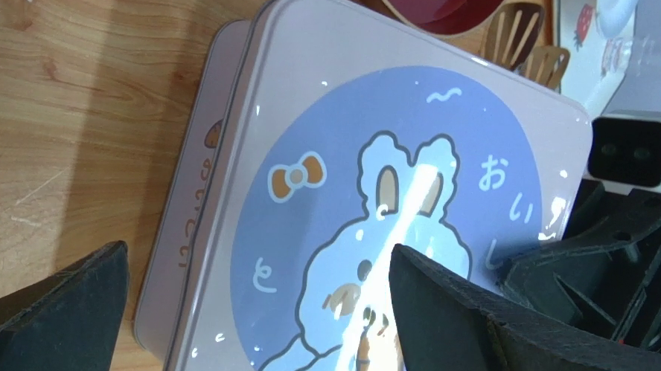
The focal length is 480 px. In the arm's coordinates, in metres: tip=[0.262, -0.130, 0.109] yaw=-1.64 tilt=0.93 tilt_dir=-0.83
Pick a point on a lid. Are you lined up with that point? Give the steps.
Lid: at (397, 145)
Where the gripper would land, going straight down: (196, 230)
Error right in the image ~ 0.080 m
Error up in the image ~ 0.027 m
Image right, in the arm's axes = (cos(yaw), sin(yaw)) = (cos(-1.64), sin(-1.64)) = (-0.069, -0.998)
Image up, in the arm's axes = (-sin(yaw), cos(yaw)) = (0.998, -0.069)
Move = error right * image right + error up * image up = 0.080 * (-0.069, -0.998) + 0.027 * (0.998, -0.069) = (0.021, -0.082) m
New position = tip + move = (0.262, -0.130) + (0.021, -0.082) = (0.283, -0.212) m
Length of the move = sqrt(0.021**2 + (-0.082)**2) = 0.085 m
Lined up (within 0.02 m)? 0.085 >= 0.02, so no
